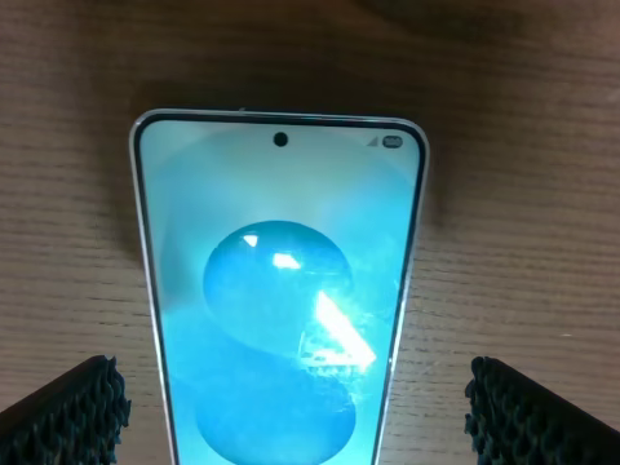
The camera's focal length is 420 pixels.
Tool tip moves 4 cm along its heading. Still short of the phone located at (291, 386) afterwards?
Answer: No
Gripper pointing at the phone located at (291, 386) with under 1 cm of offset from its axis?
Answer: No
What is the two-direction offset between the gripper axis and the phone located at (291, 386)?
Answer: 0.3 cm left; 2.5 cm down
